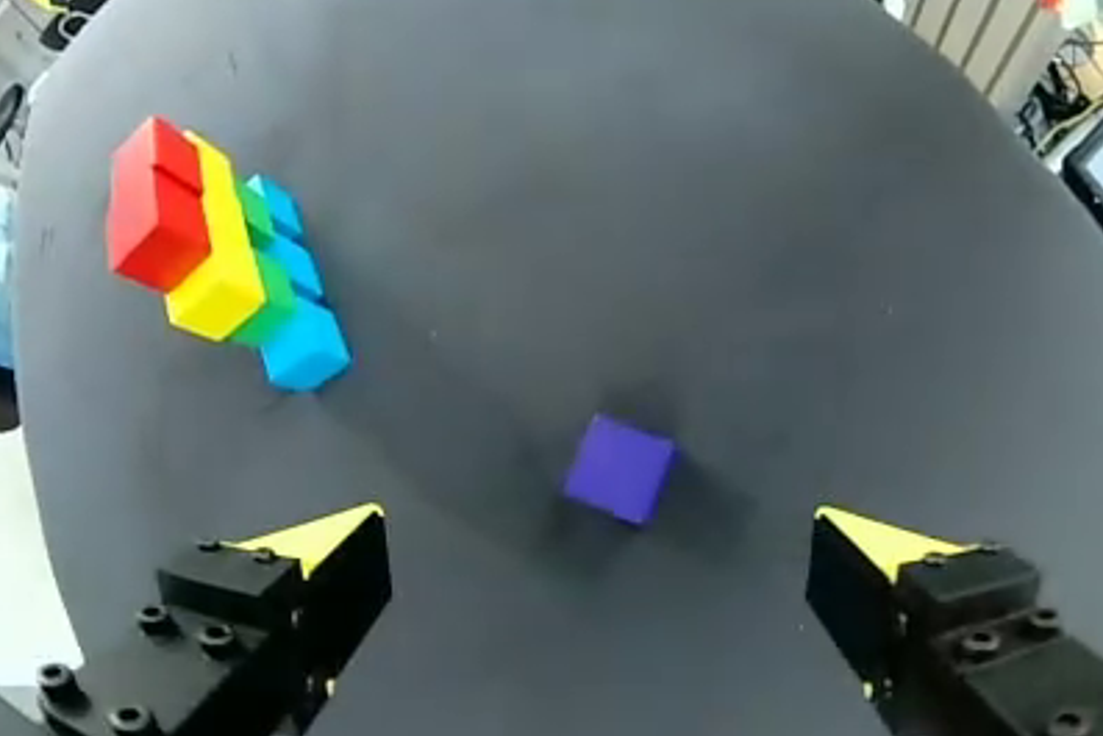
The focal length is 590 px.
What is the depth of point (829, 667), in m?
0.185
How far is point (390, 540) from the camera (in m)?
0.232
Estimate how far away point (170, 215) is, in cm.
16.7
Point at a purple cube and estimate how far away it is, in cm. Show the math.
Location: (623, 467)
Edges: (579, 455), (663, 487)
Apparent size = √((663 - 579)² + (487 - 455)²) = 90 px
True size ≈ 3.1 cm
Distance from the camera = focal length × true size / apparent size = 590 × 3.1 / 90 = 20.3 cm
